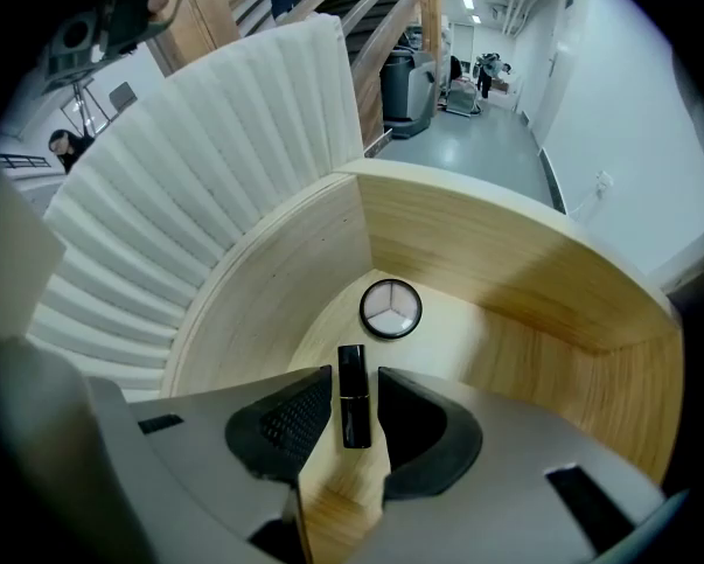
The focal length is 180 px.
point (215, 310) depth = 2.9 in
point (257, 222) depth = 3.2 in
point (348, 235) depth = 4.4 in
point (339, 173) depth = 3.3 in
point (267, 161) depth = 2.6 in
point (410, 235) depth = 4.0 in
